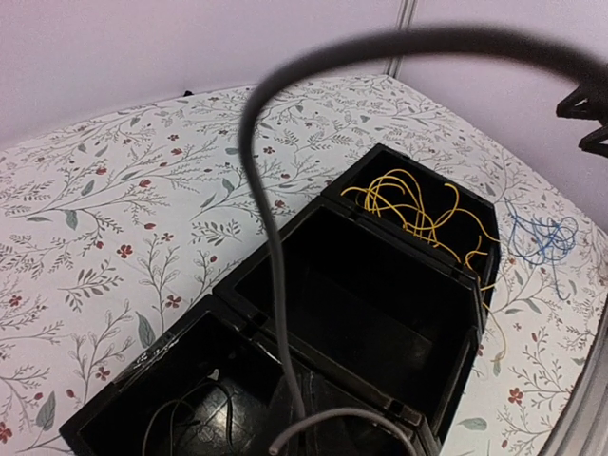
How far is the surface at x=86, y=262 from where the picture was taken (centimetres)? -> The range from the camera to the surface at x=86, y=262 is 26.7 centimeters.
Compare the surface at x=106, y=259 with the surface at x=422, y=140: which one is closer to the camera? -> Of the surface at x=422, y=140 and the surface at x=106, y=259, the one nearer the lens is the surface at x=106, y=259.
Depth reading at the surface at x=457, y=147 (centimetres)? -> Relative to the camera, the surface at x=457, y=147 sits at a depth of 53.9 centimeters.
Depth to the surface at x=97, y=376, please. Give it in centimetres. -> Looking through the camera, the surface at x=97, y=376 is about 19.7 centimeters away.
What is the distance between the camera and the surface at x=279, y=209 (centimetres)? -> In camera coordinates, the surface at x=279, y=209 has a depth of 35.6 centimeters.
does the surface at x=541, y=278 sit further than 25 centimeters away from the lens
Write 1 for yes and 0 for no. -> 1
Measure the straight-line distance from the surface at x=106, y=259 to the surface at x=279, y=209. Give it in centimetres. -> The distance separating the surface at x=106, y=259 and the surface at x=279, y=209 is roughly 19.0 centimeters.
